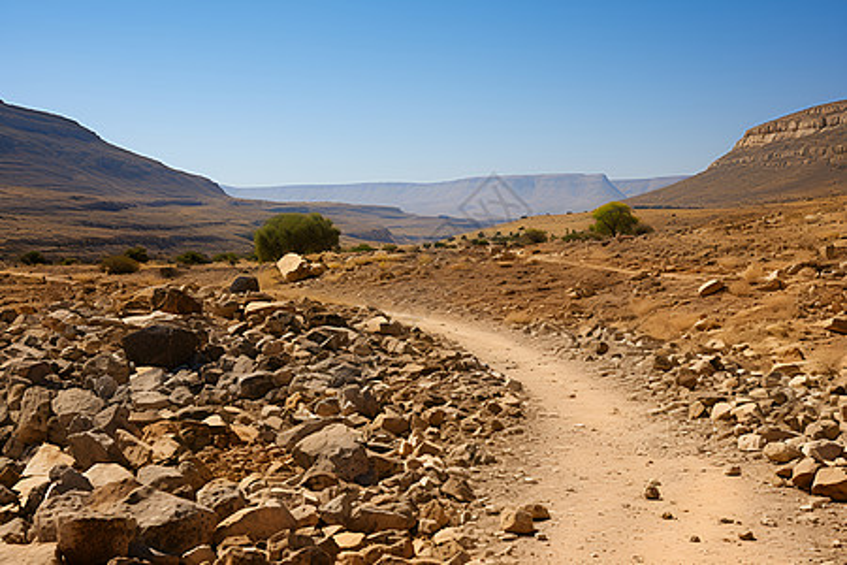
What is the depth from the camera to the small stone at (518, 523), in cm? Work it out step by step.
Opposite edges: (500, 523), (534, 523)
Real span across the line of sight ≈ 29.1 cm
Span in pixels = 534 - 500 = 34 px
Focal length ≈ 670 px
Depth = focal length · real span / span in pixels = 670 · 29.1 / 34 = 573.4 cm
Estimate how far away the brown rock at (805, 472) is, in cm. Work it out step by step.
Opposite edges: (811, 458), (798, 488)
Real span across the line of sight ≈ 32.1 cm
Span in pixels = √((811 - 798)² + (488 - 458)²) = 33 px
Depth = focal length · real span / span in pixels = 670 · 32.1 / 33 = 651.7 cm
